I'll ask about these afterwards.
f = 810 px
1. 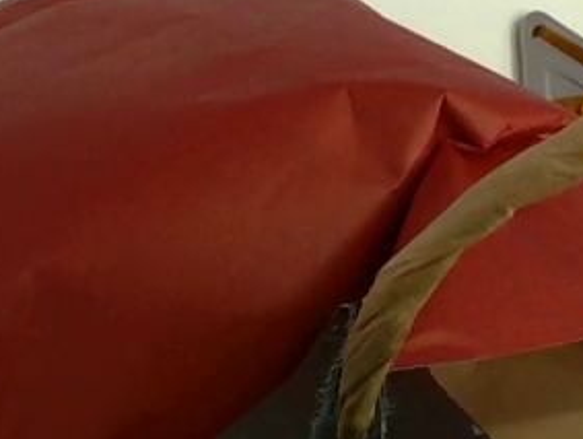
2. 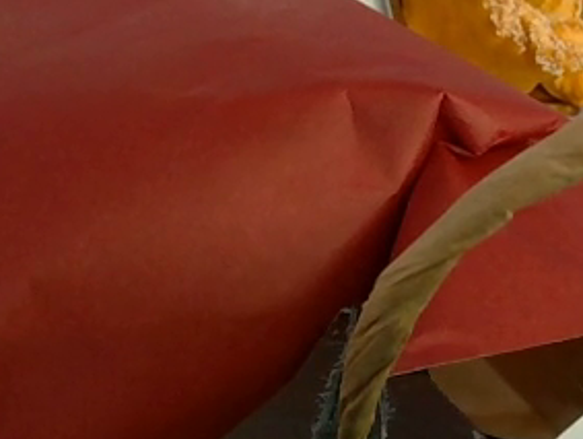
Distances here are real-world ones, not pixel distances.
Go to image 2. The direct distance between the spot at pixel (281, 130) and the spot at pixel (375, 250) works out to 0.03 m.
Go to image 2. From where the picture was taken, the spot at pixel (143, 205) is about 0.17 m away.
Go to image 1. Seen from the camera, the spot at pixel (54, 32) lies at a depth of 0.25 m.
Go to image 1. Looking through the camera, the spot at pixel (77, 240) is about 0.17 m away.
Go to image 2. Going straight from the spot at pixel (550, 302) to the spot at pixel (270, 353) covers 0.06 m.
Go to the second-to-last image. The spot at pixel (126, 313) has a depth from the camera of 0.16 m.
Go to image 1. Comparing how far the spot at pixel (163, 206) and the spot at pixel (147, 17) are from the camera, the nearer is the spot at pixel (163, 206).
